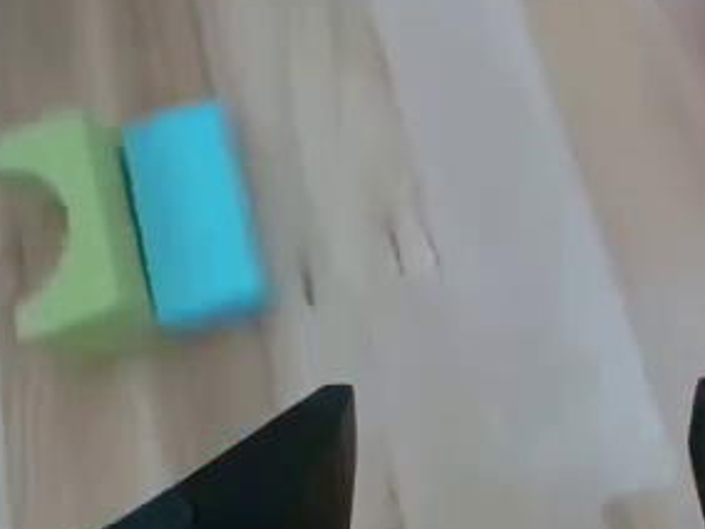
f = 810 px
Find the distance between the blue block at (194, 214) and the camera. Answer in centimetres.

22.8 centimetres

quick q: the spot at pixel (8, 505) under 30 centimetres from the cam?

yep

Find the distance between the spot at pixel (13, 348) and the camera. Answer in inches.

9.7 inches

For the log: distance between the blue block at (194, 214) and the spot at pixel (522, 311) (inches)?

3.6 inches

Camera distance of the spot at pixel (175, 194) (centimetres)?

23.1 centimetres

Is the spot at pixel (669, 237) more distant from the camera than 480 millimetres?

nope

